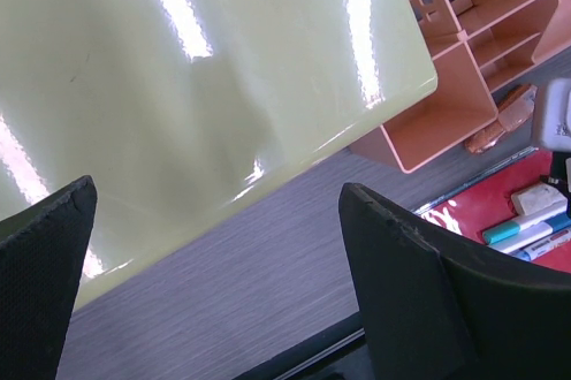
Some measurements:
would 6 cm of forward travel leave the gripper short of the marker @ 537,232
Yes.
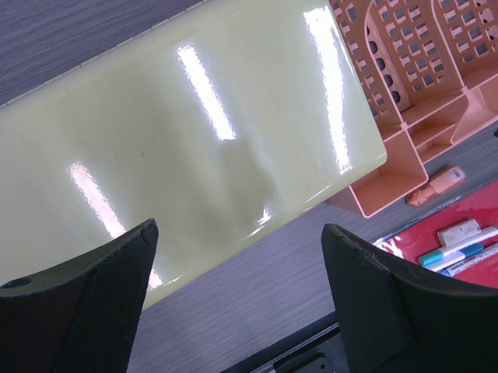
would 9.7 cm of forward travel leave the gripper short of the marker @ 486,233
Yes.
